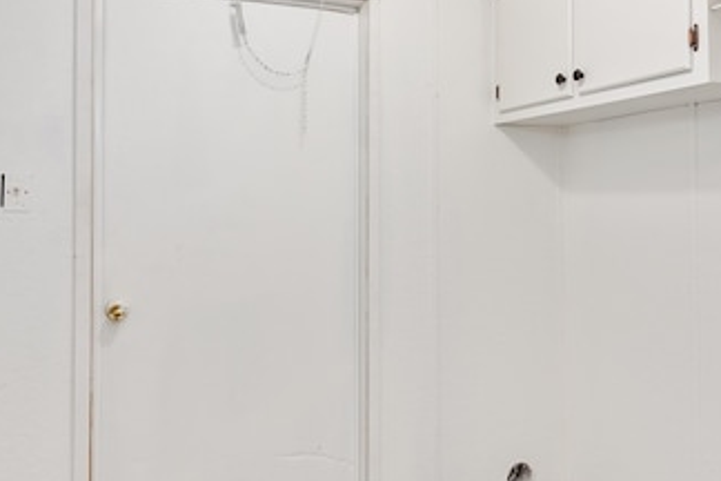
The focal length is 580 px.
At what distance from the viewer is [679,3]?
4.74 ft

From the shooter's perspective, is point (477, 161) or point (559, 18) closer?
point (559, 18)

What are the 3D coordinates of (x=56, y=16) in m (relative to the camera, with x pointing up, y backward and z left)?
(0.69, -1.73, 0.93)

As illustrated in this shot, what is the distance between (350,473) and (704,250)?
1.45m

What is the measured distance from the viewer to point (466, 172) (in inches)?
88.7

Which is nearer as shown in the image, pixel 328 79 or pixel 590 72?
pixel 590 72

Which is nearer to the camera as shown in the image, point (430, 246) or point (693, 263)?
point (693, 263)

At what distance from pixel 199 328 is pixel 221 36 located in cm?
101

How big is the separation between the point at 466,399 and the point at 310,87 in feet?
4.33

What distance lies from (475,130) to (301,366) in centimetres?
111

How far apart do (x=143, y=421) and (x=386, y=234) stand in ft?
3.37

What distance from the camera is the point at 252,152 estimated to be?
6.73 ft

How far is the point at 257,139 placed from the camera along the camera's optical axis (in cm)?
205

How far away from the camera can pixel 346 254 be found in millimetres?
2195

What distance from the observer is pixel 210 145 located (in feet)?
6.56

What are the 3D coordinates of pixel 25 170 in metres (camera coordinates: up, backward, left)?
(0.22, -1.73, 1.00)

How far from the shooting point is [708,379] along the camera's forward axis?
1835mm

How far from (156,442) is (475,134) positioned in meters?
1.58

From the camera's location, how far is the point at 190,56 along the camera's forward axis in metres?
1.96

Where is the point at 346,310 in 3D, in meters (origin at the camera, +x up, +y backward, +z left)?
(-0.25, -2.21, 0.05)

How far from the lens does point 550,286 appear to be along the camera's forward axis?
242 centimetres
